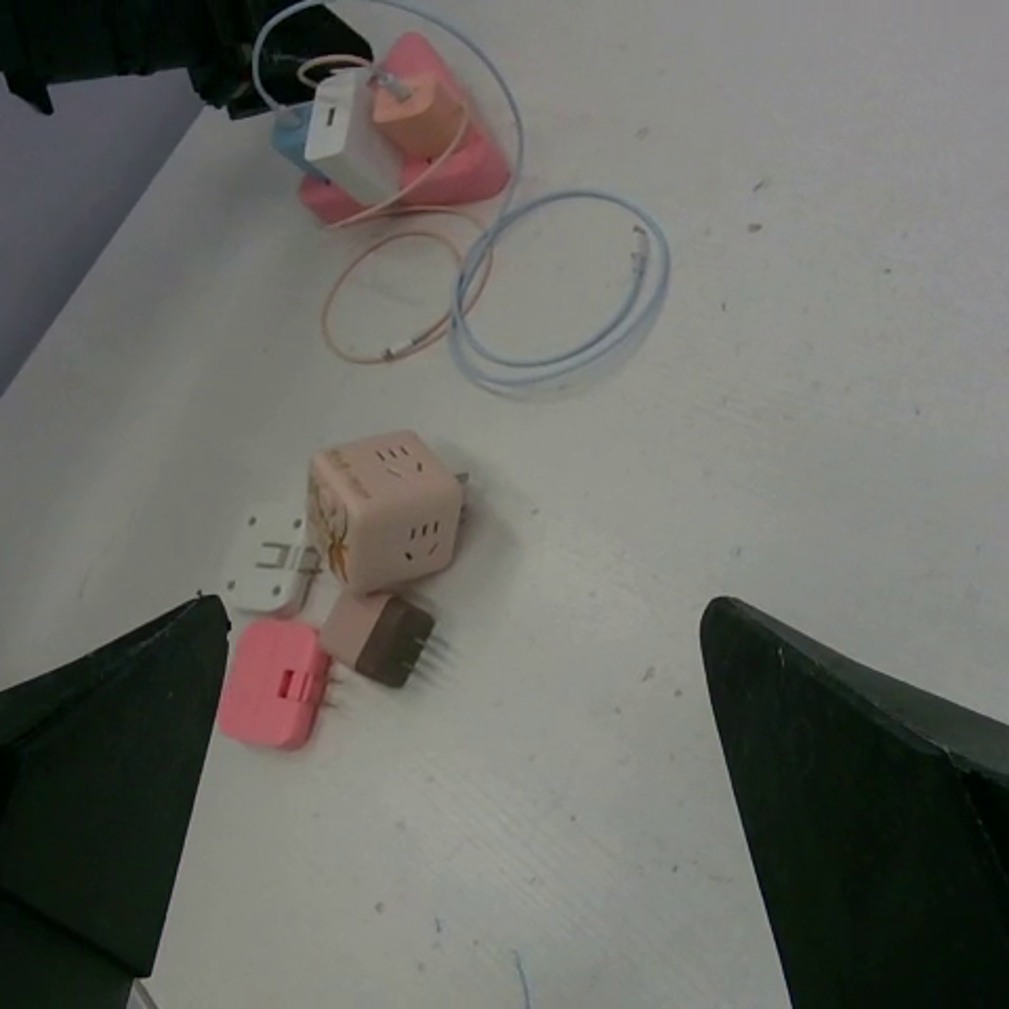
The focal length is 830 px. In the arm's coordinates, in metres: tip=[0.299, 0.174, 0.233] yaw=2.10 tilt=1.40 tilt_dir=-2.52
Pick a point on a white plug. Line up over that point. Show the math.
White plug: pixel (343, 146)
Going straight down, the gripper lands at: (734, 804)
Gap right in the picture ≈ -0.145 m
Gap up in the picture ≈ 0.358 m
Picture right, in the arm's axes = (cos(yaw), sin(yaw)) = (cos(2.10), sin(2.10)) = (-0.505, 0.863)
Picture up, in the arm's axes = (-sin(yaw), cos(yaw)) = (-0.863, -0.505)
Move = gap right * picture right + gap up * picture up = -0.145 * (-0.505, 0.863) + 0.358 * (-0.863, -0.505) = (-0.236, -0.306) m
New position = tip + move = (0.299, 0.174) + (-0.236, -0.306) = (0.063, -0.132) m
Distance to move = sqrt((-0.236)^2 + (-0.306)^2) = 0.386 m
Lined up already (within 0.02 m)? 0.386 >= 0.02, so no
